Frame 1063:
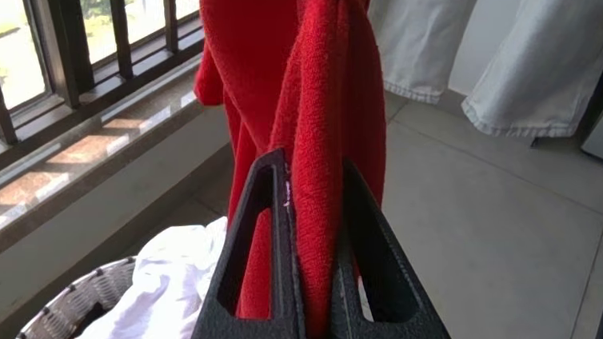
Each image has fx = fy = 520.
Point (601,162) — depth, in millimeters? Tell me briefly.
Along the camera's viewing axis, point (601,162) is 1514 mm out.
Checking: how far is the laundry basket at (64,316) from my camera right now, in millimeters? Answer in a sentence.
The range from the camera to the laundry basket at (64,316) is 617 mm.
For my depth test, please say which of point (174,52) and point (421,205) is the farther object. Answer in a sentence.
Of point (174,52) and point (421,205), the one sitting further away is point (421,205).
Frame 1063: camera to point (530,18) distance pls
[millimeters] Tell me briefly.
The camera sees point (530,18) at a depth of 707 mm.
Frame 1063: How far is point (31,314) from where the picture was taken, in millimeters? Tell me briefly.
The range from the camera to point (31,314) is 896 mm.
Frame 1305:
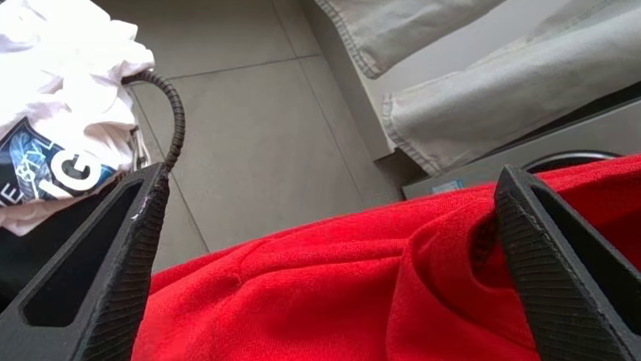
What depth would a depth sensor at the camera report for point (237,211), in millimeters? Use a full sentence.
The distance between the camera and point (237,211) comes out to 1129 mm.
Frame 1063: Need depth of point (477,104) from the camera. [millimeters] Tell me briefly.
Point (477,104) appears at a camera distance of 828 mm.
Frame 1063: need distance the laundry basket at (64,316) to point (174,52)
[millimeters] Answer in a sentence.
The estimated distance from point (174,52) to the laundry basket at (64,316) is 609 mm.
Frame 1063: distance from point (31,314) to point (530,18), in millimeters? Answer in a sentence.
The vector from point (31,314) to point (530,18) has a length of 929 mm.
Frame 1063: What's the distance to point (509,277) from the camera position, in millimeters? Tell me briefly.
Point (509,277) has a depth from the camera of 1173 mm.
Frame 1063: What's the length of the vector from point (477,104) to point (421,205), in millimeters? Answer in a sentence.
In the real scene, point (477,104) and point (421,205) are separated by 512 mm, point to point.
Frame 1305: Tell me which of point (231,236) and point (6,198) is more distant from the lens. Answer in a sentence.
In terms of distance to the camera, between point (231,236) and point (6,198) the larger belongs to point (231,236).
